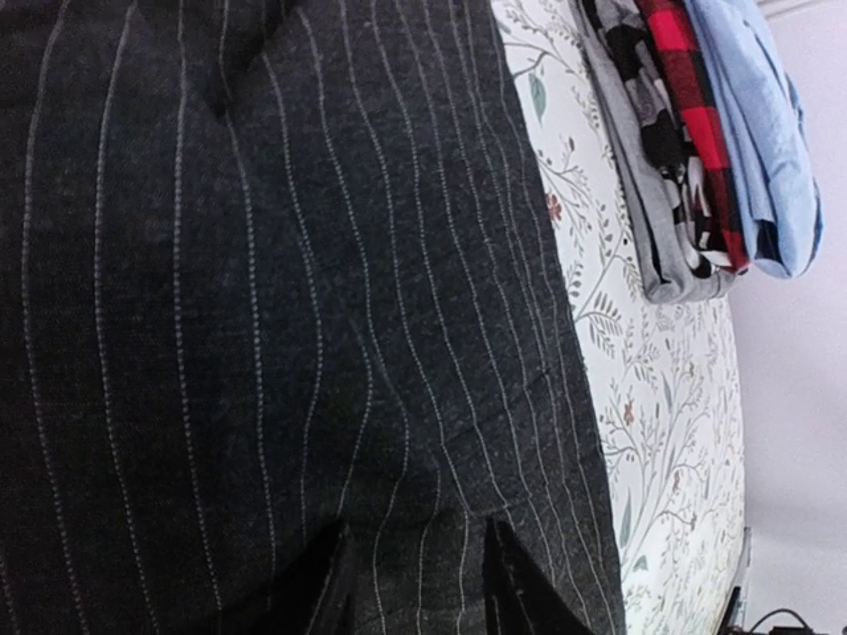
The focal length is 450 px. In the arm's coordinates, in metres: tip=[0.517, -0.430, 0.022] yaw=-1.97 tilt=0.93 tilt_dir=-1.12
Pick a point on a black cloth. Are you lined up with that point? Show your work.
Black cloth: pixel (421, 582)
Where the gripper would land if lowered straight down: (420, 539)
Gap right in the image: about 0.003 m
Gap up in the image: about -0.013 m
Image right, in the arm's axes = (cos(yaw), sin(yaw)) = (cos(-1.97), sin(-1.97)) = (-0.389, -0.921)
Image up, in the arm's axes = (-sin(yaw), cos(yaw)) = (0.921, -0.389)
Move = gap right * image right + gap up * image up = 0.003 * (-0.389, -0.921) + (-0.013) * (0.921, -0.389) = (-0.013, 0.002) m
Target = tip + move = (0.517, -0.430) + (-0.013, 0.002) = (0.504, -0.428) m
Distance to move = sqrt((-0.013)^2 + 0.002^2) = 0.013 m
Lined up (within 0.02 m)? 0.013 < 0.02, so yes
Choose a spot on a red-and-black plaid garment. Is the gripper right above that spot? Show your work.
Red-and-black plaid garment: pixel (706, 127)
Where the gripper would land if lowered straight down: (420, 539)
Gap right in the image: about 0.178 m
Gap up in the image: about 0.177 m
Image right, in the arm's axes = (cos(yaw), sin(yaw)) = (cos(-1.97), sin(-1.97)) = (-0.389, -0.921)
Image up, in the arm's axes = (-sin(yaw), cos(yaw)) = (0.921, -0.389)
Move = gap right * image right + gap up * image up = 0.178 * (-0.389, -0.921) + 0.177 * (0.921, -0.389) = (0.094, -0.233) m
Target = tip + move = (0.517, -0.430) + (0.094, -0.233) = (0.611, -0.663) m
Distance to move = sqrt(0.094^2 + (-0.233)^2) = 0.251 m
Lined up (within 0.02 m)? 0.251 >= 0.02, so no
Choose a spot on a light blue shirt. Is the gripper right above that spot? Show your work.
Light blue shirt: pixel (761, 119)
Where the gripper would land if lowered straight down: (420, 539)
Gap right in the image: about 0.180 m
Gap up in the image: about 0.173 m
Image right, in the arm's axes = (cos(yaw), sin(yaw)) = (cos(-1.97), sin(-1.97)) = (-0.389, -0.921)
Image up, in the arm's axes = (-sin(yaw), cos(yaw)) = (0.921, -0.389)
Move = gap right * image right + gap up * image up = 0.180 * (-0.389, -0.921) + 0.173 * (0.921, -0.389) = (0.089, -0.233) m
Target = tip + move = (0.517, -0.430) + (0.089, -0.233) = (0.606, -0.663) m
Distance to move = sqrt(0.089^2 + (-0.233)^2) = 0.249 m
Lined up (within 0.02 m)? 0.249 >= 0.02, so no
